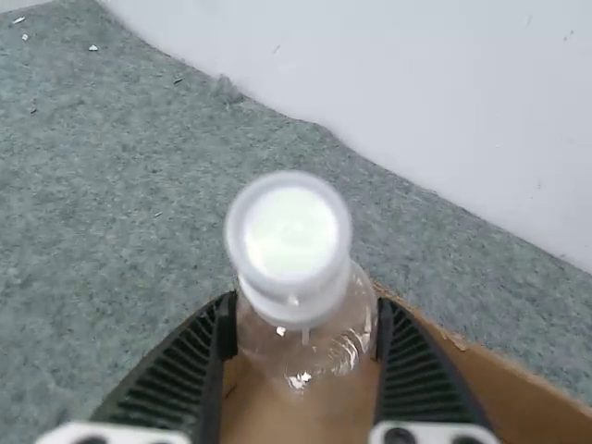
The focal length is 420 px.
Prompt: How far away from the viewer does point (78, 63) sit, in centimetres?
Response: 39.0 cm

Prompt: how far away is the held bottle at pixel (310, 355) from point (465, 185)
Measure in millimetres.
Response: 235 mm

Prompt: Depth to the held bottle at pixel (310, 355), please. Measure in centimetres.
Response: 12.0 cm

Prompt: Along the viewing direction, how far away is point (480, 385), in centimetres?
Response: 19.1 cm

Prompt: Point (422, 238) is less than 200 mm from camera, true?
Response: No

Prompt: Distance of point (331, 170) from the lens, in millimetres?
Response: 332 mm

